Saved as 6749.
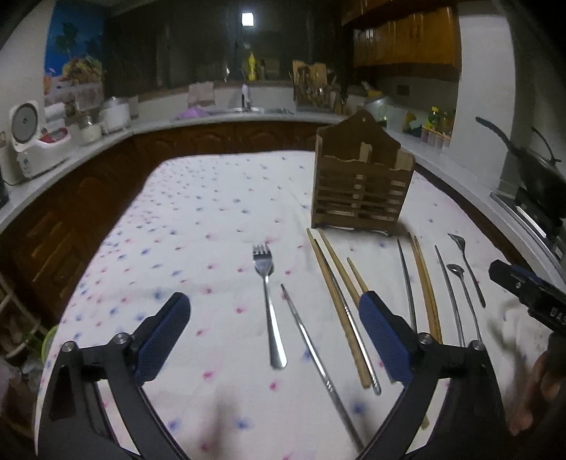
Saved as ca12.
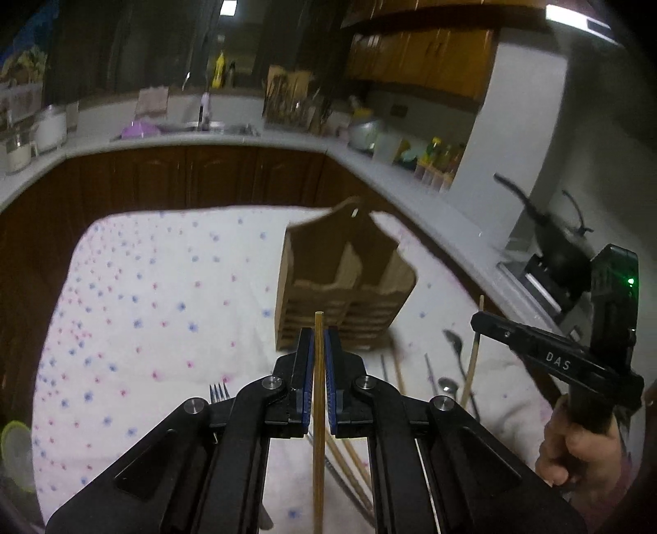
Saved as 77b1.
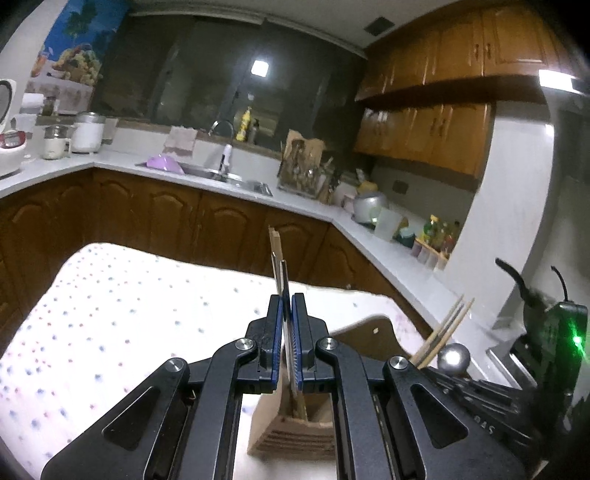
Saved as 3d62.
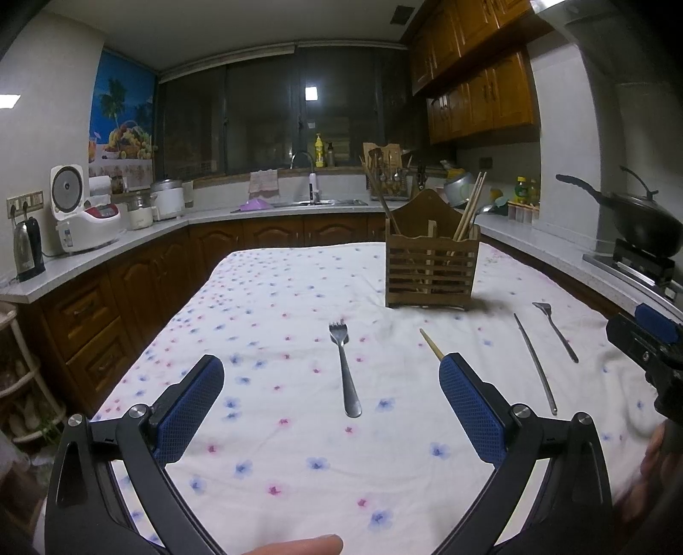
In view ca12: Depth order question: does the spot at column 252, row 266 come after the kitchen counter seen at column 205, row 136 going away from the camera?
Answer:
no
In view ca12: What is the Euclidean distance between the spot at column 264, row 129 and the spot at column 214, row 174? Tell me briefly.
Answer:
Approximately 50.5 centimetres.
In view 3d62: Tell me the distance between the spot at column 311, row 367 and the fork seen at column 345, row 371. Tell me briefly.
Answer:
The distance is about 3.8 centimetres.
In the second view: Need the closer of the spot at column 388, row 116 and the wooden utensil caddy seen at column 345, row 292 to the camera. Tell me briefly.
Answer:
The wooden utensil caddy seen at column 345, row 292 is nearer.
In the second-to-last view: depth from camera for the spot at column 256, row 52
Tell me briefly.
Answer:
Roughly 137.6 centimetres from the viewpoint.
